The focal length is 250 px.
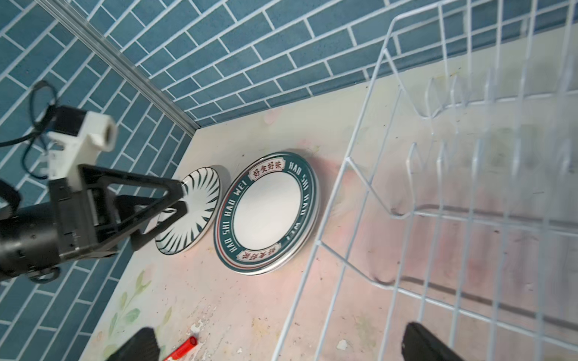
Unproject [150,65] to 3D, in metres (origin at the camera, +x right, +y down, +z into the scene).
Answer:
(-0.362, -0.280, 0.656)

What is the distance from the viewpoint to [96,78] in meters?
0.63

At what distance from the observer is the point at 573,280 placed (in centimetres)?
21.5

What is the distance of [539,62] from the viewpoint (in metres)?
0.33

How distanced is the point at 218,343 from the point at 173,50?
588 millimetres

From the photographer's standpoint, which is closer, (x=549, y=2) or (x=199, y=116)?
(x=549, y=2)

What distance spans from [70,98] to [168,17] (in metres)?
0.31

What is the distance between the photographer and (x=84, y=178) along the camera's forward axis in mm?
210

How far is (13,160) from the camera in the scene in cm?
49.6

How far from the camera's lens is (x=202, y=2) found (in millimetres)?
476

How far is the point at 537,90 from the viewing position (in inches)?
12.40

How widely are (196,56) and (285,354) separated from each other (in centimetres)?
58.8

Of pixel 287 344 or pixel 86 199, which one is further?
pixel 287 344

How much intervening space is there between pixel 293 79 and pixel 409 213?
37.6 centimetres

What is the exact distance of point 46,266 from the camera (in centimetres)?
20.4

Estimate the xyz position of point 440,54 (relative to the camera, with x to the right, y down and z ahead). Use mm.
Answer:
(244, -191, 434)

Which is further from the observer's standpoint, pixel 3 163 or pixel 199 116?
pixel 199 116

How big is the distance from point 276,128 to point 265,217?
0.715 feet

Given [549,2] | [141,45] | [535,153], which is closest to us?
[535,153]

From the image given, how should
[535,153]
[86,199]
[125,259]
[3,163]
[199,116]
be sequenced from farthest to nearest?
[199,116]
[125,259]
[3,163]
[535,153]
[86,199]

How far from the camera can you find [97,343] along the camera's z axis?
19.97 inches

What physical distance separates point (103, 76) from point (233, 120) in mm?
348

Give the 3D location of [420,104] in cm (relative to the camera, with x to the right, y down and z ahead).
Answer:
(19.4, -10.4, 39.1)
